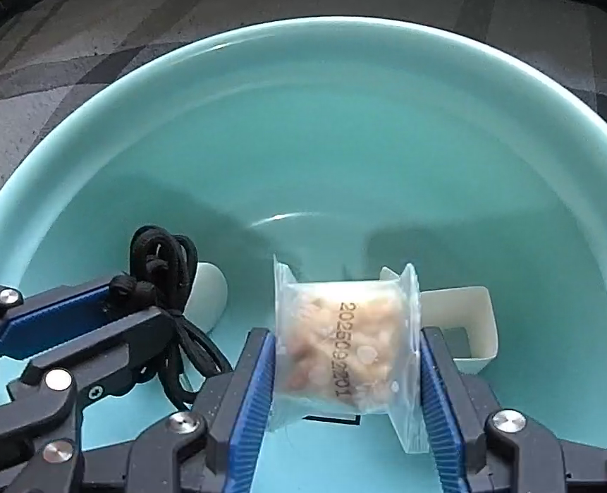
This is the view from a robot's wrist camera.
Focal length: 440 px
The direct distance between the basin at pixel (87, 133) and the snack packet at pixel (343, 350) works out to 15.6 cm.
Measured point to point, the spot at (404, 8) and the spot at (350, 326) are 31.5 cm apart.
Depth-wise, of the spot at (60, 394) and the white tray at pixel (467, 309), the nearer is the spot at (60, 394).
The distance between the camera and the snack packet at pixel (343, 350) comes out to 10.8 cm.
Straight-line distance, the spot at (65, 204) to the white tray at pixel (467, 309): 18.3 cm.
